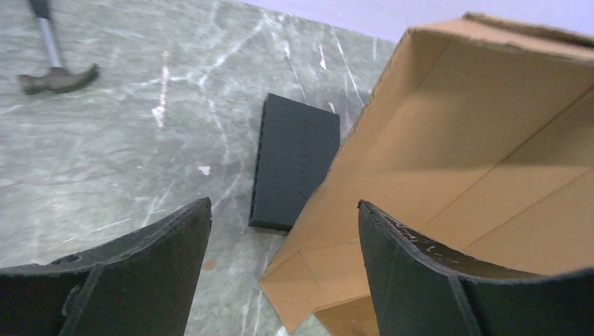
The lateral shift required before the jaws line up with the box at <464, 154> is 15.3 cm right.
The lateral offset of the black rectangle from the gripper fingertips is 0.9 cm right.
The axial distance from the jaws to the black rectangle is 18.3 cm.
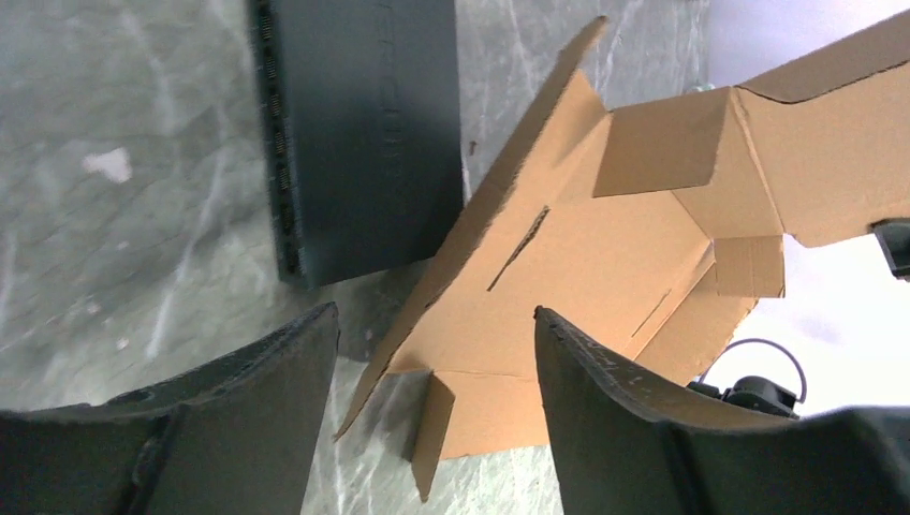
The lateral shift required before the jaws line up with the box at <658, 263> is 18.1 cm right.
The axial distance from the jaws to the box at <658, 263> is 17.1 cm.
